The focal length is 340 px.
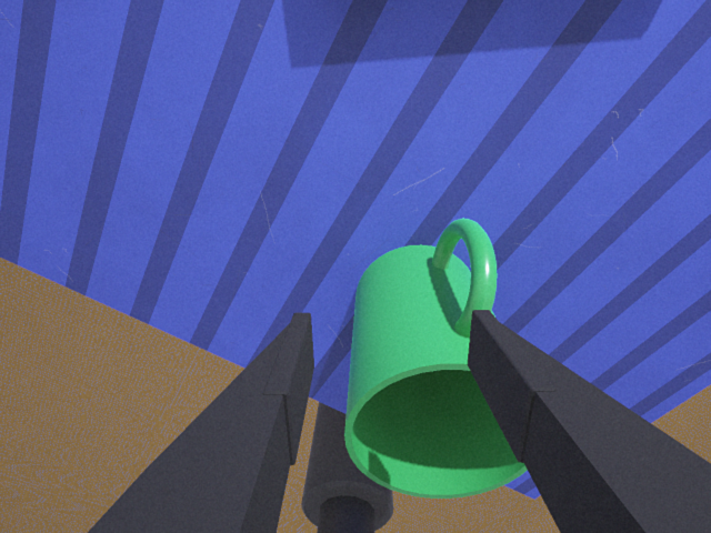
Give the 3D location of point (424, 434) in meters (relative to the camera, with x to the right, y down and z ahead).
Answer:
(0.039, 0.094, 0.190)

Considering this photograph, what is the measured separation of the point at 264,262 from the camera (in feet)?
0.77

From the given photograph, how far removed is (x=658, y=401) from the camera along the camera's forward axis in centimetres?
27.5

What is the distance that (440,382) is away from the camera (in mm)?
220

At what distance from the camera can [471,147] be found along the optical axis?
19.4cm

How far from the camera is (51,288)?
1.23 m

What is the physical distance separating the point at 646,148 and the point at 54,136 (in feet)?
1.12

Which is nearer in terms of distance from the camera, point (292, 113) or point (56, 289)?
point (292, 113)

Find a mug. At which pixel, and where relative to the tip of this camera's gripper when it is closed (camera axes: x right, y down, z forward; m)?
(432, 410), offset (0.035, 0.063, 0.095)

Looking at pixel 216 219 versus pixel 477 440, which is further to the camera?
pixel 216 219

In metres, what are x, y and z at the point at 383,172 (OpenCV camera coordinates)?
(0.017, -0.056, 0.202)

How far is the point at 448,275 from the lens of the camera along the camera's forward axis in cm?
18.7

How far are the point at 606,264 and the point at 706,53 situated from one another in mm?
118

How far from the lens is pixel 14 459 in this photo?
1704 mm

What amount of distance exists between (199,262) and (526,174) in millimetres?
217

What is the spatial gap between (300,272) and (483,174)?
5.22 inches

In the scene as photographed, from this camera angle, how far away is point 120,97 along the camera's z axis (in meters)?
0.19

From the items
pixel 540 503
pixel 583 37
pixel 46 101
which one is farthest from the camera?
pixel 540 503
